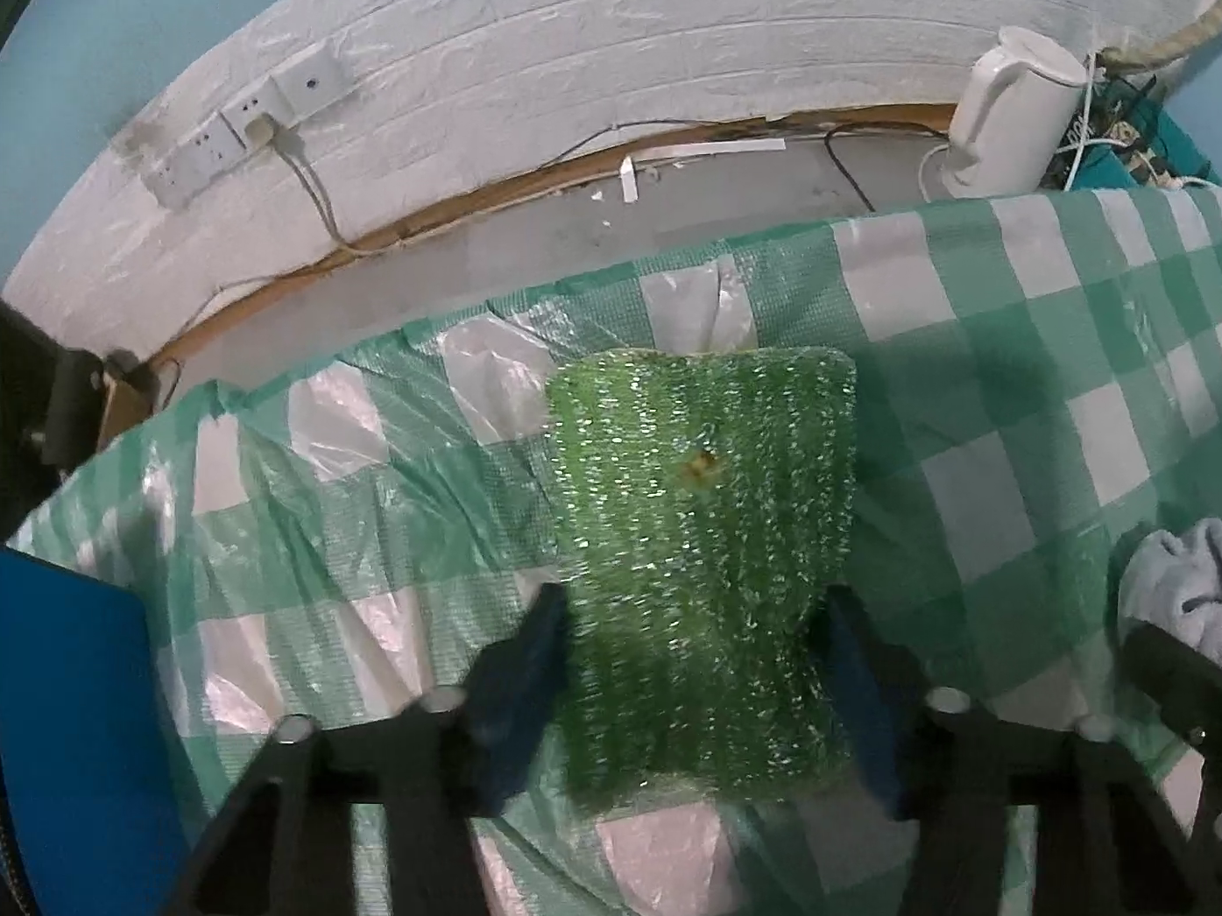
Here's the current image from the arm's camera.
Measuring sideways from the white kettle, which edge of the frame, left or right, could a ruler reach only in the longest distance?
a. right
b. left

b

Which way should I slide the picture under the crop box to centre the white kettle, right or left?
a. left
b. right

a

